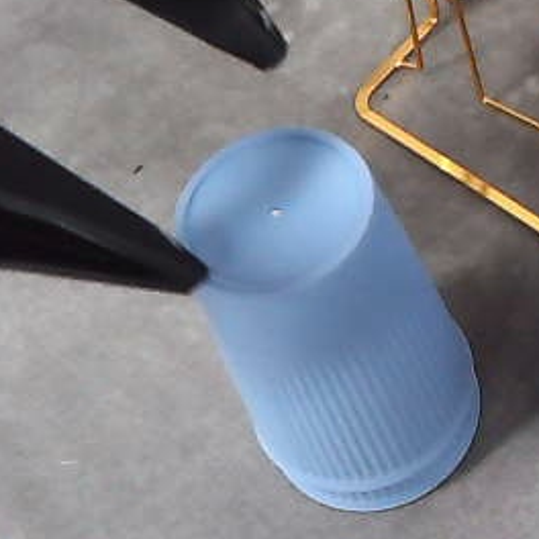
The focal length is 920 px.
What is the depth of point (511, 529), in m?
0.322
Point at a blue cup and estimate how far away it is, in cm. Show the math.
Location: (346, 352)
Opposite edges: (230, 368), (425, 270)
Apparent span = √((425 − 230)² + (368 − 270)²) = 218 px
True span ≈ 6.5 cm
Distance = focal length × true span ÷ apparent span = 920 × 6.5 ÷ 218 = 27.4 cm
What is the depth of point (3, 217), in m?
0.192
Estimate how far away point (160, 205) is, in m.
0.424
